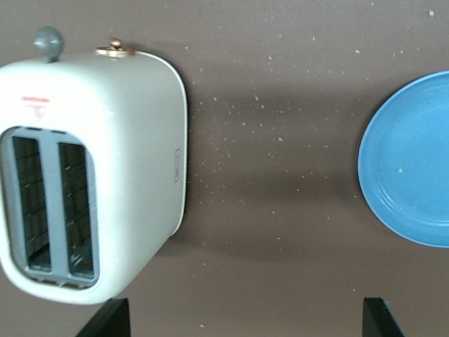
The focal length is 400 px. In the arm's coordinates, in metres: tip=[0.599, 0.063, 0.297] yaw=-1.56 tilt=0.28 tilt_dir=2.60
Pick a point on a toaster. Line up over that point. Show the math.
Toaster: at (81, 177)
Spot straight below the gripper: (303, 124)
Error right in the picture ≈ -0.189 m
Error up in the picture ≈ -0.016 m
Picture right, in the arm's axes = (cos(yaw), sin(yaw)) = (cos(-1.56), sin(-1.56)) = (0.011, -1.000)
Picture up, in the arm's axes = (-sin(yaw), cos(yaw)) = (1.000, 0.011)
Move = error right · picture right + error up · picture up = -0.189 · (0.011, -1.000) + (-0.016) · (1.000, 0.011) = (-0.018, 0.189) m
Goal = tip + move = (0.599, 0.063) + (-0.018, 0.189) = (0.581, 0.252) m
Distance to move = √((-0.018)² + 0.189²) = 0.190 m
Already lined up (within 0.02 m)? 0.190 ≥ 0.02, so no
